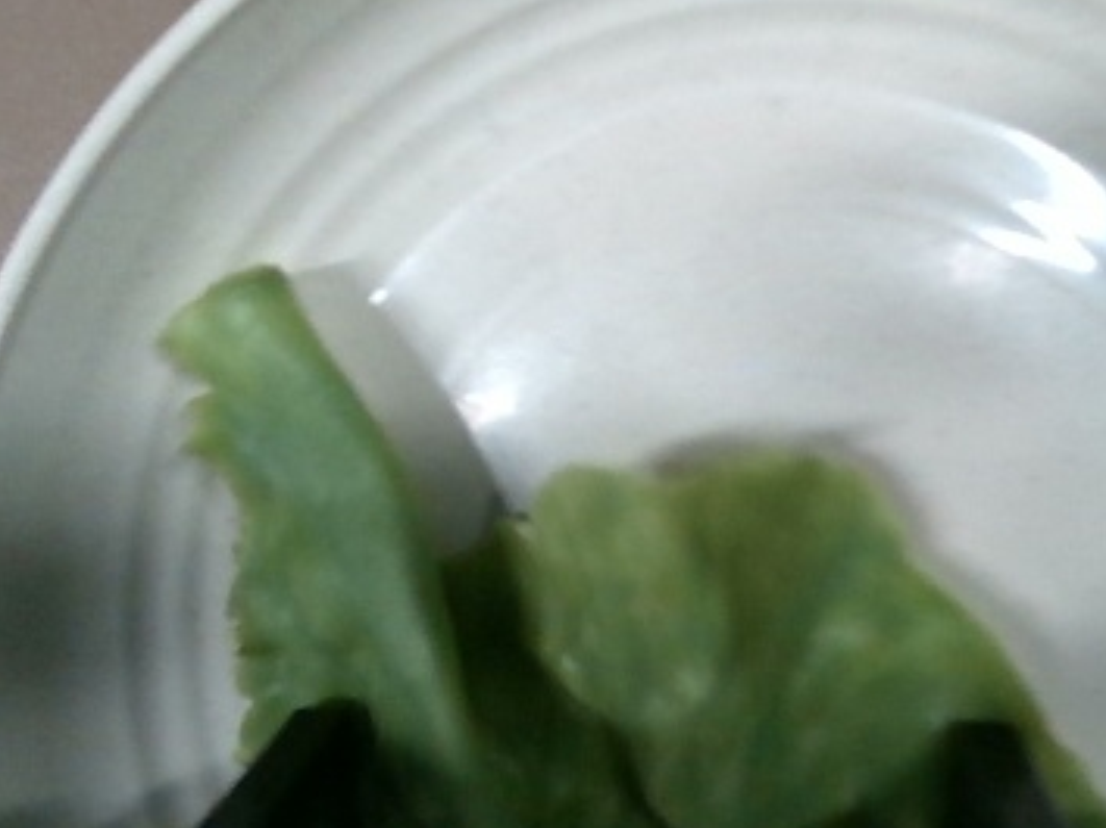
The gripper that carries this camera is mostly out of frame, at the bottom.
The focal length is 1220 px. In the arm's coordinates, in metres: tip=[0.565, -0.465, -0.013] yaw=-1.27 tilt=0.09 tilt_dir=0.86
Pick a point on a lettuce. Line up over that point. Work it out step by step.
Lettuce: pixel (667, 704)
Where the gripper would land: (652, 793)
Error right in the image ≈ 0.006 m
Error up in the image ≈ 0.022 m
Image right, in the arm's axes = (cos(yaw), sin(yaw)) = (cos(-1.27), sin(-1.27)) = (0.296, -0.955)
Image up, in the arm's axes = (-sin(yaw), cos(yaw)) = (0.955, 0.296)
Move = error right × image right + error up × image up = 0.006 × (0.296, -0.955) + 0.022 × (0.955, 0.296) = (0.023, 0.001) m
New position = tip + move = (0.565, -0.465) + (0.023, 0.001) = (0.588, -0.464) m
Length of the move = √(0.023² + 0.001²) = 0.023 m
Lined up to begin with (within 0.02 m)? 0.023 ≥ 0.02, so no
